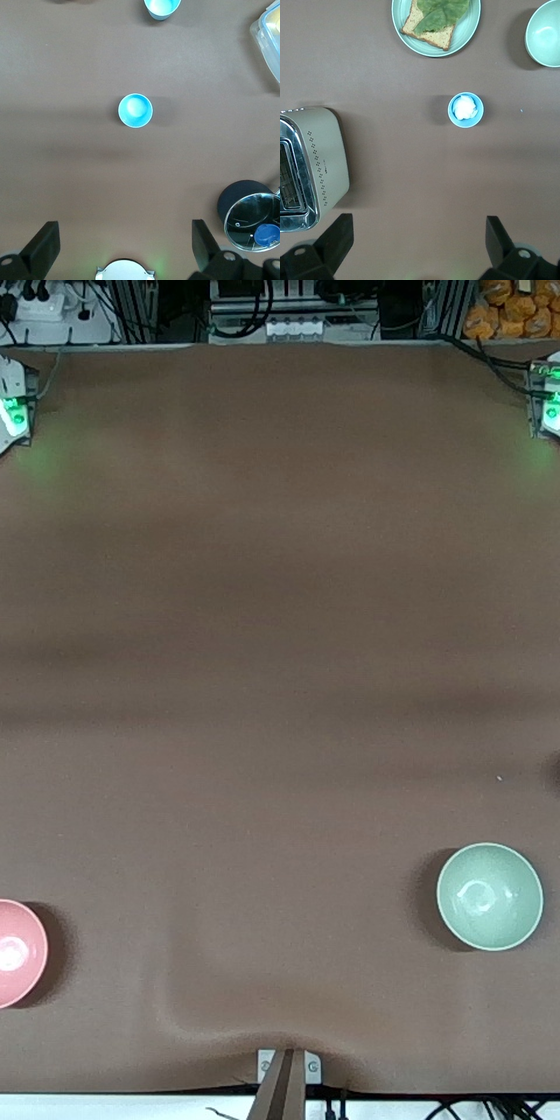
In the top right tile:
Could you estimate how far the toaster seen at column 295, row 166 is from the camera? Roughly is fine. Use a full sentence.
The picture puts the toaster seen at column 295, row 166 at a depth of 0.45 m.
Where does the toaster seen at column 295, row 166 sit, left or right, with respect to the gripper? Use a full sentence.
Relative to the gripper, the toaster seen at column 295, row 166 is on the left.
